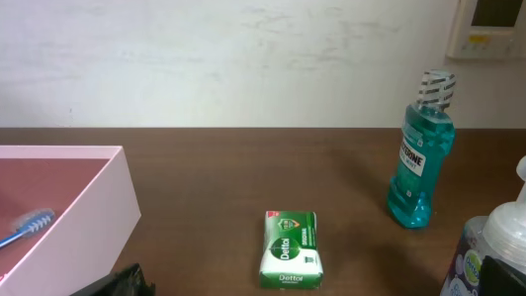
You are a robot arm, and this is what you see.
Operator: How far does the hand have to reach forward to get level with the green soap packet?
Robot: Approx. 5.8 inches.
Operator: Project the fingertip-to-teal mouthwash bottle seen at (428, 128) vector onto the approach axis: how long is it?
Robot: Approx. 9.5 inches.
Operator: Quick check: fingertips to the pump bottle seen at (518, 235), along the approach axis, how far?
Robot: Approx. 3.4 inches.
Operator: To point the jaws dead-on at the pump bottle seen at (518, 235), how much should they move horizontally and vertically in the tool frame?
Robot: Right 5.2 inches, down 1.9 inches.
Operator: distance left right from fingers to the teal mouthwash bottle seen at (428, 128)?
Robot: Right 5.1 inches.
